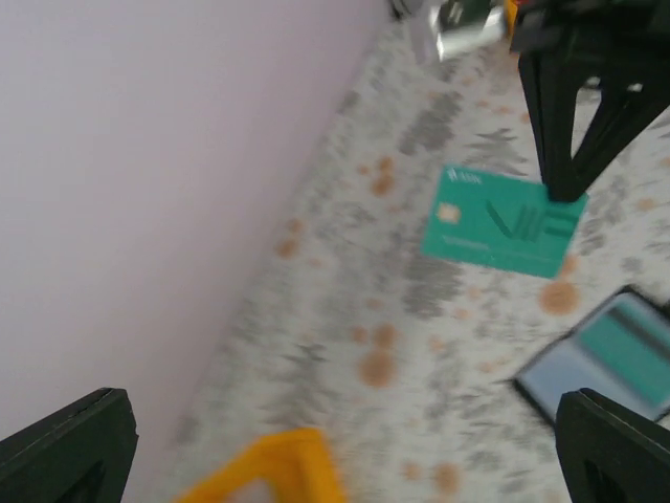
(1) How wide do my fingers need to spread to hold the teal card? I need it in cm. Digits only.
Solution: 5.2
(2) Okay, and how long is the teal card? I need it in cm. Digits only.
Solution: 8.3
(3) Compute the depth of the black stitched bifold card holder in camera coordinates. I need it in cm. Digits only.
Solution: 40.9
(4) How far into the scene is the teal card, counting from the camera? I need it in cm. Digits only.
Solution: 25.6
